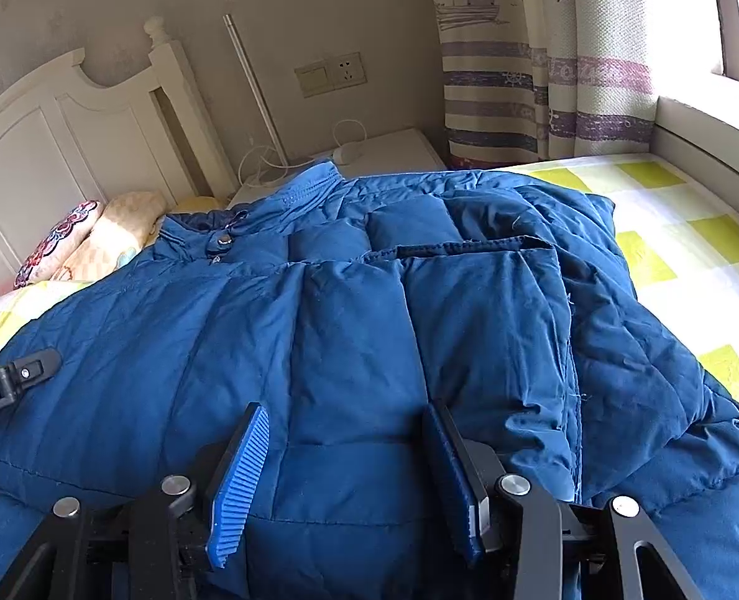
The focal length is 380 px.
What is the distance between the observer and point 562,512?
6.9 cm

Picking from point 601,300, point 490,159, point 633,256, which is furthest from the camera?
point 490,159

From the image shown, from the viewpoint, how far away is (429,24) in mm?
780

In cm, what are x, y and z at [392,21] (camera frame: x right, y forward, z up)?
(6.9, 77.7, 70.4)

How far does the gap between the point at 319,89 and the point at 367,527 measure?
1021 millimetres

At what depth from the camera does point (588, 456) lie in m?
0.099

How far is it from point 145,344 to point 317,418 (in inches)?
4.11

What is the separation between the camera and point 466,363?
116 mm

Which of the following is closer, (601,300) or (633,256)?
(601,300)

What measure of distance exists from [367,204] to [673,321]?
21.8 cm

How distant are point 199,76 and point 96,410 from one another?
3.276 feet

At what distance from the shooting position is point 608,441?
0.325 ft

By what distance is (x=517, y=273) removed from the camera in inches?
5.37

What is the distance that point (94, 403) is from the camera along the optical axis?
0.142 m

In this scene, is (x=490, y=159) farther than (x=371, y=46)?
No

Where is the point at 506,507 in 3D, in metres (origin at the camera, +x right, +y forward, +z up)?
(0.030, 0.069, -0.044)

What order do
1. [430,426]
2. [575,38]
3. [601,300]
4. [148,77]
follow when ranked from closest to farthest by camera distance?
[430,426]
[601,300]
[575,38]
[148,77]

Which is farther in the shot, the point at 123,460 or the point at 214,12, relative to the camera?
the point at 214,12

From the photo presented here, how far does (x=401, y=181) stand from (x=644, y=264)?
192 mm

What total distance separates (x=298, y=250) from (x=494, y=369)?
0.473 ft

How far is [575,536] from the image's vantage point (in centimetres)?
6.2

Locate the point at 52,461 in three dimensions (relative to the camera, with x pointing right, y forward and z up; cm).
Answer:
(-14.9, 12.2, -7.5)

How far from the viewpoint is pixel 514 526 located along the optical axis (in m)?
0.065
